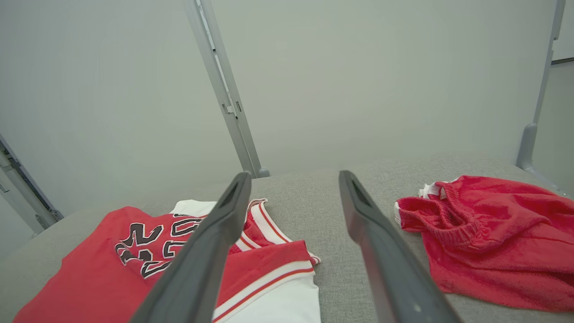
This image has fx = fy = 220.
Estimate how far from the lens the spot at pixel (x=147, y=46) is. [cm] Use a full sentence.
From the lens, the spot at pixel (x=147, y=46) is about 69.7 centimeters away.
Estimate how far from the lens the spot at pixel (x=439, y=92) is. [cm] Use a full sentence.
From the lens, the spot at pixel (x=439, y=92) is about 68.8 centimeters away.
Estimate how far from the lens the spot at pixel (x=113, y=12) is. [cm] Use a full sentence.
From the lens, the spot at pixel (x=113, y=12) is about 65.7 centimeters away.
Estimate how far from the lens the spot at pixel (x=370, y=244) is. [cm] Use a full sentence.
From the lens, the spot at pixel (x=370, y=244) is about 7.5 centimeters away.
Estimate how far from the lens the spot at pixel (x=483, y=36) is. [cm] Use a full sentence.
From the lens, the spot at pixel (x=483, y=36) is about 61.3 centimeters away.
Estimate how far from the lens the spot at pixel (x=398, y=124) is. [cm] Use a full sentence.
From the lens, the spot at pixel (x=398, y=124) is about 73.9 centimeters away.
